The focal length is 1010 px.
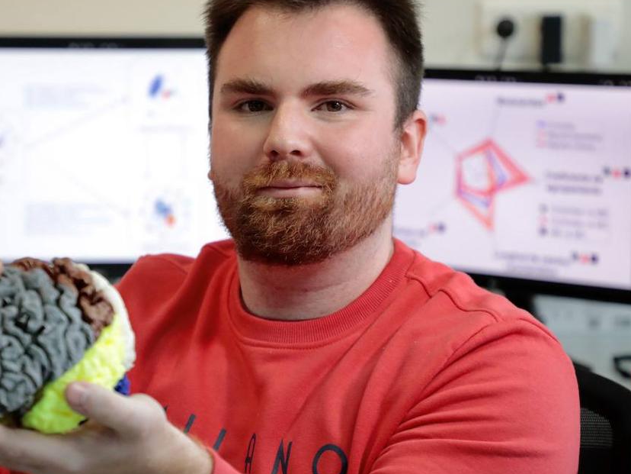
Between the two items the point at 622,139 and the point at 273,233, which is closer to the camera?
the point at 273,233

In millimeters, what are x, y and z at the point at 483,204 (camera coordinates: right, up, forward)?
(300, 59, 1812)

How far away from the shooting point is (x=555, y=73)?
68.6 inches

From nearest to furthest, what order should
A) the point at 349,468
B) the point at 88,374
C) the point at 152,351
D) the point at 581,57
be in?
the point at 88,374
the point at 349,468
the point at 152,351
the point at 581,57

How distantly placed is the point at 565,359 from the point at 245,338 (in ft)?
1.10

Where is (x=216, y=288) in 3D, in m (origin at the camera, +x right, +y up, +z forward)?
(-0.12, -0.06, 1.21)

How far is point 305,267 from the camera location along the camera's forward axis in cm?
108

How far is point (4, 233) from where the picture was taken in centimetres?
184

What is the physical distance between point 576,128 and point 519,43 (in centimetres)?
38

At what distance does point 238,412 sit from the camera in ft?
3.46

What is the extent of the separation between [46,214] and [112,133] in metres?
0.19

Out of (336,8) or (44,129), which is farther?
(44,129)

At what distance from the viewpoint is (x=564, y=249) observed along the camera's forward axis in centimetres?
178

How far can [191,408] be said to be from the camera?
1.07 meters

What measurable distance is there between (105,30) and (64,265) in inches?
54.0

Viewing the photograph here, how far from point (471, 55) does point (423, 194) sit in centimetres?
40

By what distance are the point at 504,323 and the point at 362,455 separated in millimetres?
189

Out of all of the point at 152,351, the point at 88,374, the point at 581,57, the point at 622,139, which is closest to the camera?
the point at 88,374

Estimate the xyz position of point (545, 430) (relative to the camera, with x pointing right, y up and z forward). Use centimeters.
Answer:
(21, -18, 94)

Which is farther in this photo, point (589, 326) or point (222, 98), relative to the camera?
point (589, 326)

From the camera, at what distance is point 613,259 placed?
1752 mm

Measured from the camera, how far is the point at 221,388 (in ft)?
3.54

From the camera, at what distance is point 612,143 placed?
1.72m
